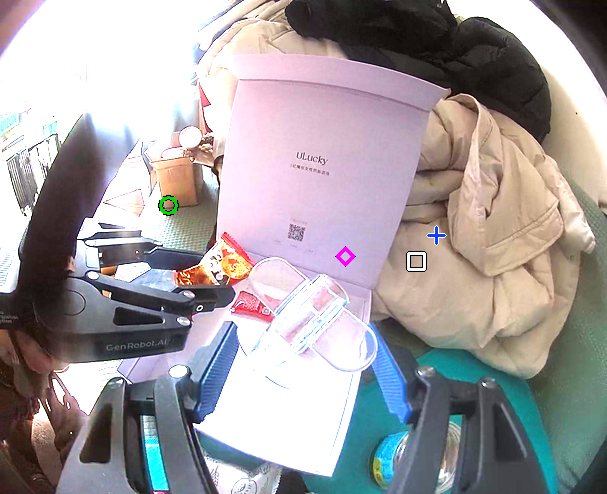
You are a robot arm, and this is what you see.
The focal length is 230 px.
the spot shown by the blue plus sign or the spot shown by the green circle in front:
The spot shown by the blue plus sign.
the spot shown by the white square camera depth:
27.6 cm.
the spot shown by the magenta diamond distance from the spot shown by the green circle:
39.9 cm.
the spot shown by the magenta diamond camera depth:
27.4 cm.
